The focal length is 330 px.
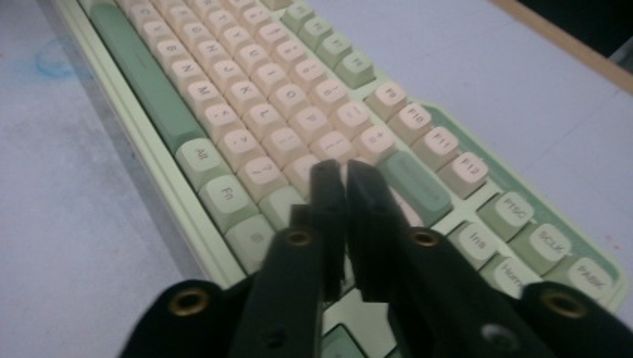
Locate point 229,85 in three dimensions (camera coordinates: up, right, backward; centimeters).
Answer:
(4.9, -4.6, -17.2)

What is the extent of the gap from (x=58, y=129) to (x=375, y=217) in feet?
0.592

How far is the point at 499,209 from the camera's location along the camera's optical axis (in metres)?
0.146

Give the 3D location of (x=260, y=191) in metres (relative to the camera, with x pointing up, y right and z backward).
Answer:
(-0.006, -0.024, -0.139)

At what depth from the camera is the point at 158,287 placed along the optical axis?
13.6 centimetres

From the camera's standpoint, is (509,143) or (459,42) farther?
(459,42)

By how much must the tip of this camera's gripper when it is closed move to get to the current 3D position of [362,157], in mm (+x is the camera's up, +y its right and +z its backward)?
(17, 13, -45)

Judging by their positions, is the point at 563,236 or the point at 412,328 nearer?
the point at 412,328

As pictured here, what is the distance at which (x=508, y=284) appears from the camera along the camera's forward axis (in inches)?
5.04

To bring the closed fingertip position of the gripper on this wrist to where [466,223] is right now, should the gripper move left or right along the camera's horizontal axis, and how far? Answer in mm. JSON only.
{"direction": "right", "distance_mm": 59}

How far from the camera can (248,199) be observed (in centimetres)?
13.6

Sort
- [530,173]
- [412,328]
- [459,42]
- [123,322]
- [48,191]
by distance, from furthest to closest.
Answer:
[459,42] → [530,173] → [48,191] → [123,322] → [412,328]

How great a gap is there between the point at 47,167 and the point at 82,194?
0.081ft

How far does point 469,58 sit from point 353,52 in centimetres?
15.2

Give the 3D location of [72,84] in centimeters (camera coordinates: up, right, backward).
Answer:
(5.6, -14.3, -18.9)

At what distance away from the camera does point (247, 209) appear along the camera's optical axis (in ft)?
0.437

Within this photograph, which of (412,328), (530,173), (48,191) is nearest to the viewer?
(412,328)

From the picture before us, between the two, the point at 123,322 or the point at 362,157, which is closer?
the point at 123,322

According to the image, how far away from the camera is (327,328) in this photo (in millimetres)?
118

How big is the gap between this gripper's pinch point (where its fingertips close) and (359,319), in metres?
0.048

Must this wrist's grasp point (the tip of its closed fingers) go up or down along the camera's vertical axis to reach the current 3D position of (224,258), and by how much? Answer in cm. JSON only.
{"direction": "down", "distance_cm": 2.5}

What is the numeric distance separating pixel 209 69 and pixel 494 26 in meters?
0.300

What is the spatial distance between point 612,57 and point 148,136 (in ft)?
5.497

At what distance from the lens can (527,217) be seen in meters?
0.143

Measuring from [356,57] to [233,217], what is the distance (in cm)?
11.8

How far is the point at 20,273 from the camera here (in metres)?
0.130

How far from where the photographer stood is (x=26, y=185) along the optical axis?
0.493 ft
